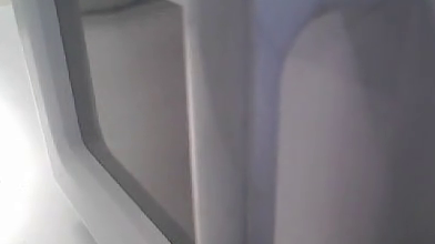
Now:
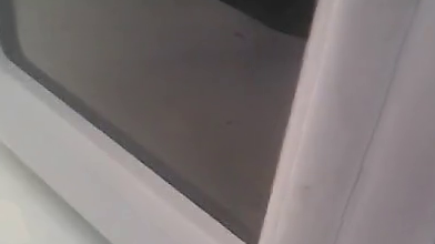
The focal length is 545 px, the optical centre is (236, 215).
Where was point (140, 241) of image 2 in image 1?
out of view
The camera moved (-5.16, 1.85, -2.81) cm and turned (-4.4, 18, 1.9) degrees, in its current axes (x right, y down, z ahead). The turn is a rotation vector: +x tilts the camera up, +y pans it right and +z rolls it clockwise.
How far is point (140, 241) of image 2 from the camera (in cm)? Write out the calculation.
In image 1: out of view, so can't triangulate
Depth ≈ 27.9 cm
